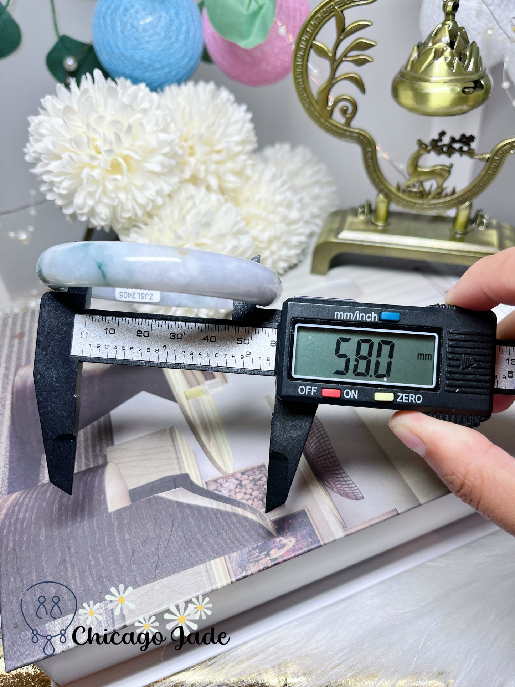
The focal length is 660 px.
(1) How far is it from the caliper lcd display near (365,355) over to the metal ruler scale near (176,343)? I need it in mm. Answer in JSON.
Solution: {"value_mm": 62}
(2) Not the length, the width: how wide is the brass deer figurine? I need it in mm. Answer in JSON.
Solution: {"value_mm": 26}
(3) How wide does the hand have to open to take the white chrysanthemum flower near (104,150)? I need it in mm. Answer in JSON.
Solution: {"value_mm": 61}
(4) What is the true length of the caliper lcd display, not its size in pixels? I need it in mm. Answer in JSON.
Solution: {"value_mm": 46}
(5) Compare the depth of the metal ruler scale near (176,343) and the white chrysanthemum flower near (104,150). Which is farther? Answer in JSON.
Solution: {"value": "white chrysanthemum flower"}
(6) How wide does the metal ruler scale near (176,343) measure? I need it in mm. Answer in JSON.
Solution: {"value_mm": 15}
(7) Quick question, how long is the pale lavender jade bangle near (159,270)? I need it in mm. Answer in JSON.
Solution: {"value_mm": 69}
